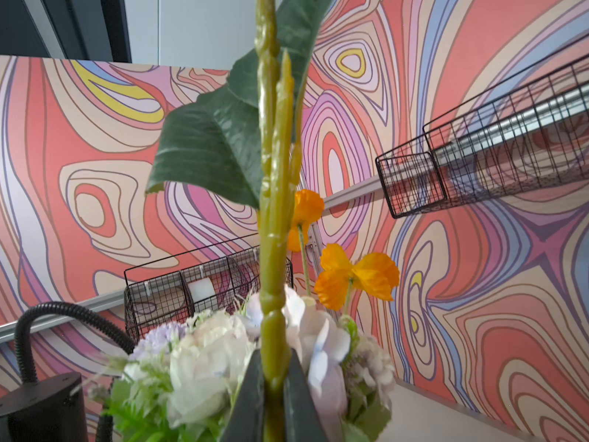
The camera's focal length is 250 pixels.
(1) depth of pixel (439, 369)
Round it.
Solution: Roughly 57 cm from the viewpoint.
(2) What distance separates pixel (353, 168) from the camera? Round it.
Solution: Estimated at 68 cm.
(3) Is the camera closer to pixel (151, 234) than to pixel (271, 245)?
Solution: no
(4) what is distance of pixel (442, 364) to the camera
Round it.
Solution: The depth is 56 cm.
